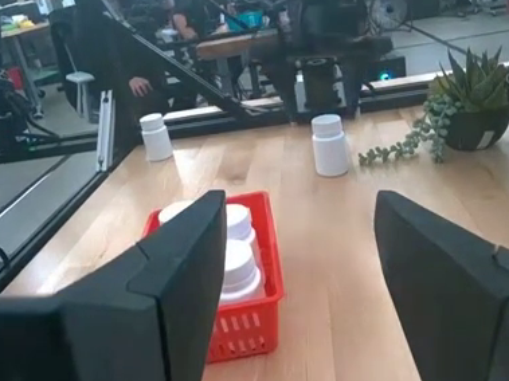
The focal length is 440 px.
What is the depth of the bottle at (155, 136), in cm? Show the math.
Real size: about 7.5 cm
Opposite edges: (151, 114), (160, 160)
Size in the image = sqrt((160 - 151)^2 + (160 - 114)^2) = 47 px
Depth = focal length * real size / size in the image = 440 * 7.5 / 47 = 70.2 cm
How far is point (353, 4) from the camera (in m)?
0.481
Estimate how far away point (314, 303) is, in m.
0.342
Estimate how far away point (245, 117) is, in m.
0.762
